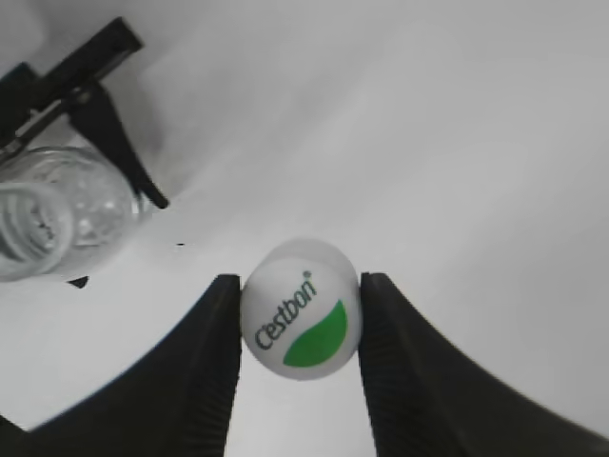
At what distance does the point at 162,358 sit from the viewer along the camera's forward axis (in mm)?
80

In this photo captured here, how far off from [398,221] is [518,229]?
95 mm

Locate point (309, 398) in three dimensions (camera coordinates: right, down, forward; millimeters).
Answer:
(2, 141, 352)

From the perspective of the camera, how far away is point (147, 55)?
296mm

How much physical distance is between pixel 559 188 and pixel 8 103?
35.5 centimetres

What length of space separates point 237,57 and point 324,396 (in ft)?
0.825

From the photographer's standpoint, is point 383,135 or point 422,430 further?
point 383,135

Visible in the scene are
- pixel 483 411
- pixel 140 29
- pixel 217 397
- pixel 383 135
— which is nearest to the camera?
pixel 483 411

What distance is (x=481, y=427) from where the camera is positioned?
0.061m

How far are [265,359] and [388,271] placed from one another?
9.79 inches

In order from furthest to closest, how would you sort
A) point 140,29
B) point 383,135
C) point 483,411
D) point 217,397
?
1. point 383,135
2. point 140,29
3. point 217,397
4. point 483,411

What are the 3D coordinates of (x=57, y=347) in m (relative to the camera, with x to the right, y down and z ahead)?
(-0.168, 0.092, 0.318)

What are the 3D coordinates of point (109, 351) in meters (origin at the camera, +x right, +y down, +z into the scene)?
(-0.135, 0.097, 0.323)

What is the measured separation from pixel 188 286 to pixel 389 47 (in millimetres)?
215

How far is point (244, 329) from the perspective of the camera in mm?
110

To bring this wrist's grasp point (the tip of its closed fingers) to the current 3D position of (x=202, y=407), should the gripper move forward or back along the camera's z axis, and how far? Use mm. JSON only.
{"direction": "back", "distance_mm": 45}

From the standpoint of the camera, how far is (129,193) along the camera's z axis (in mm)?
229

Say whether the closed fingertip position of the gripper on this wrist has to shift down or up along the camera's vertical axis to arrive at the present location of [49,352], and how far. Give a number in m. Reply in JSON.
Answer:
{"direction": "down", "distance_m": 0.070}

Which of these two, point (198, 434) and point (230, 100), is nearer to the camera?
point (198, 434)

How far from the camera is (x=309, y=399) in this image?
0.352 m

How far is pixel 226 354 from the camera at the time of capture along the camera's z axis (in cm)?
9.7

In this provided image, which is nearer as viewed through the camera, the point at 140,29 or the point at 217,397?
the point at 217,397

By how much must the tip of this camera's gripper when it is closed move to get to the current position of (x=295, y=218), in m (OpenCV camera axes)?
(-0.007, -0.020, 0.208)

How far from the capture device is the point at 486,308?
36.4 centimetres

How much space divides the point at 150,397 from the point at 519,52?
1.140 feet

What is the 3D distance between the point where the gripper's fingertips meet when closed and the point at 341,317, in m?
0.019

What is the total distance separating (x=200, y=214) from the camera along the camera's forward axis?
0.318 metres
